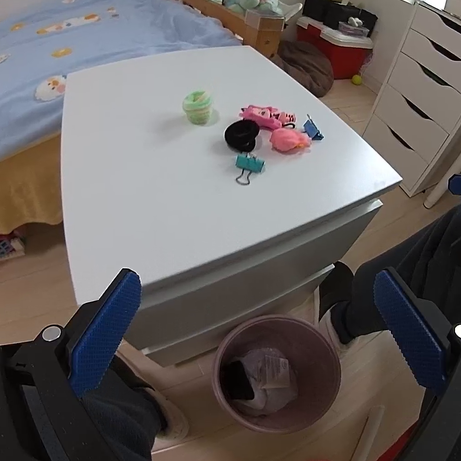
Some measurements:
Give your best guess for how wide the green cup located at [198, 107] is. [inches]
About 1.2in.

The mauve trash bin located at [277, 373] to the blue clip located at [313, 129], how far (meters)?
Roughly 0.496m.

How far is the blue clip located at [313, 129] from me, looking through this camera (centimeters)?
31.9cm.

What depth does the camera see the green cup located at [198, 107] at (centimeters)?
Approximately 28.3cm.

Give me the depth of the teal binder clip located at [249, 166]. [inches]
Around 10.5in.

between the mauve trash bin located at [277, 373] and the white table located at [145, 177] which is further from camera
The mauve trash bin.

